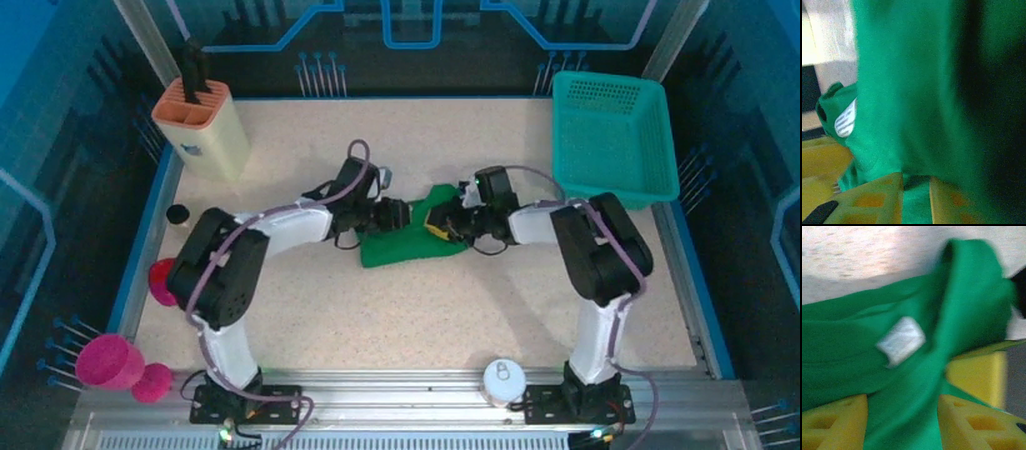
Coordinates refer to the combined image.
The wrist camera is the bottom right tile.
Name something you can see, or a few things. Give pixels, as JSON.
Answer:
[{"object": "small white neck label", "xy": [900, 341]}]

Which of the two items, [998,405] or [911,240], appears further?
[911,240]

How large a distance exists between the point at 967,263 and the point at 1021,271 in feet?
0.189

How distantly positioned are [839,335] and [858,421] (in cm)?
4.7

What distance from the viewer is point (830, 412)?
68 mm

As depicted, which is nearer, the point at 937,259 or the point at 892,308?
the point at 892,308

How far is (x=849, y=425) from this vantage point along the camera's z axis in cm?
6.3

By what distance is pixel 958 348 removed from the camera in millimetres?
146

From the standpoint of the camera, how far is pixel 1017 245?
0.273 m

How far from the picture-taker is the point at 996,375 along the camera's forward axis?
114 millimetres

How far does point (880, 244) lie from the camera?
0.469 ft

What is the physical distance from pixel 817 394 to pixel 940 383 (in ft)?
0.267

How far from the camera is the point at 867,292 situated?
12.4cm

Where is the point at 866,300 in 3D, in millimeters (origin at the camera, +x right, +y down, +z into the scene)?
(-32, -26, 122)

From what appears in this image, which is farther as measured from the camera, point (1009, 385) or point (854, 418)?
point (1009, 385)

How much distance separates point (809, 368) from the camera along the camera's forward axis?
9.1cm

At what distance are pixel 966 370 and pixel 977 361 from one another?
0.034ft

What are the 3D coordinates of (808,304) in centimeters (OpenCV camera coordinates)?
(-6.5, -2.0, 10.6)
